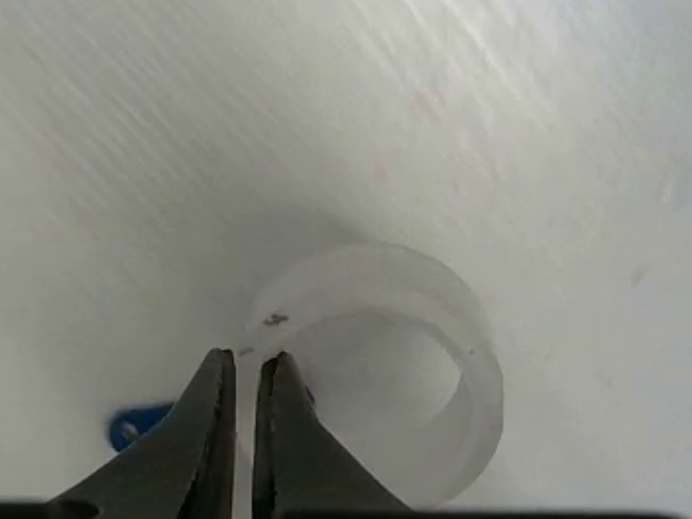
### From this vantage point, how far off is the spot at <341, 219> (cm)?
21.6 cm.

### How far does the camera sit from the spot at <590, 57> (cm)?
20.6 cm.

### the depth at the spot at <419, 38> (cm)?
20.5 cm.

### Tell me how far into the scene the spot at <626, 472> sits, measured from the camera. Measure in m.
0.232 m.

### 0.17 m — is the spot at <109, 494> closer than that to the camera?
Yes.

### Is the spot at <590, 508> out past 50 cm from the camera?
No.

